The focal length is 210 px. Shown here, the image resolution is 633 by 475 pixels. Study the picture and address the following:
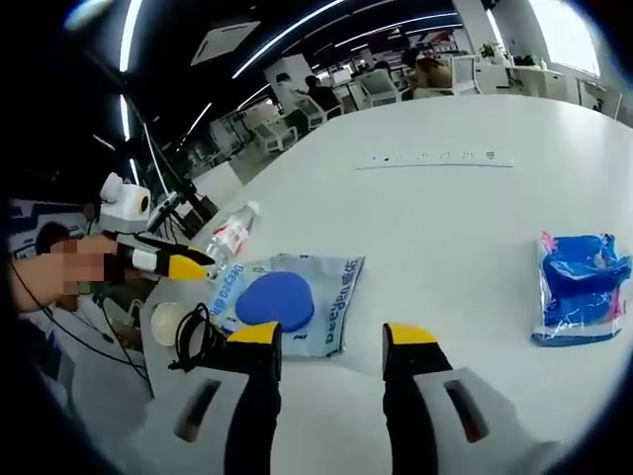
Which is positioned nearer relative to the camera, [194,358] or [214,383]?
[214,383]

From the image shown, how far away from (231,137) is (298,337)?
18.600 feet

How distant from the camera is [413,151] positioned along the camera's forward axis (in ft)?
1.167

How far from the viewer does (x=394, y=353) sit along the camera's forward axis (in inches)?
2.83

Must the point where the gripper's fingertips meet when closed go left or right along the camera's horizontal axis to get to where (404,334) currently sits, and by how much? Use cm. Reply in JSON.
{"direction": "right", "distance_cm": 2.4}

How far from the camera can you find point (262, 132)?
295.4 centimetres

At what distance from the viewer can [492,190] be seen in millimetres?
202

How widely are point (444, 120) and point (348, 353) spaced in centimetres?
55.6

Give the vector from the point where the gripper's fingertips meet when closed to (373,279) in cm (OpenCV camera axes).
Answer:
(3.5, -0.8, 7.3)

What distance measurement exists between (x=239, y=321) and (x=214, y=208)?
189.3 centimetres

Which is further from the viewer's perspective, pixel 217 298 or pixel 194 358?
pixel 217 298

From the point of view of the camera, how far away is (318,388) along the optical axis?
0.451 feet

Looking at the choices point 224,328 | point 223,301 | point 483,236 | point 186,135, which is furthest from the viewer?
point 186,135

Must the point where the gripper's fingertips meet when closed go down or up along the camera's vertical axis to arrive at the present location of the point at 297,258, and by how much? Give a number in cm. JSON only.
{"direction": "up", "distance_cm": 2.2}

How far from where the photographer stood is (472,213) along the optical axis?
0.646 ft

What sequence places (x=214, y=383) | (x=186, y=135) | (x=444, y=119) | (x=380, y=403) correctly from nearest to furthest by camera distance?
(x=214, y=383) < (x=380, y=403) < (x=444, y=119) < (x=186, y=135)

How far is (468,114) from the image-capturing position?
401mm

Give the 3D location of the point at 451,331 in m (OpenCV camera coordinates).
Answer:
(0.097, 0.077, 0.128)

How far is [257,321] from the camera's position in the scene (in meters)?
0.206

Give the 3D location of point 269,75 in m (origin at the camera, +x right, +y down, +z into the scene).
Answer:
(-1.458, -3.982, 4.112)

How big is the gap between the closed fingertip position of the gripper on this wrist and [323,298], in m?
0.074

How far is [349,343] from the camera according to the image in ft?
0.524

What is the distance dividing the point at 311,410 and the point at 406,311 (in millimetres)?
118

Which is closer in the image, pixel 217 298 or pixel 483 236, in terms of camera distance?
pixel 483 236

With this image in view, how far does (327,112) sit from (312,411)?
2987 mm

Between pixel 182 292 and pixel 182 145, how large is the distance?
18.496ft

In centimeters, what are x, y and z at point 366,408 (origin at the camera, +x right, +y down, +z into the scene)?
(2.9, 13.1, 11.1)
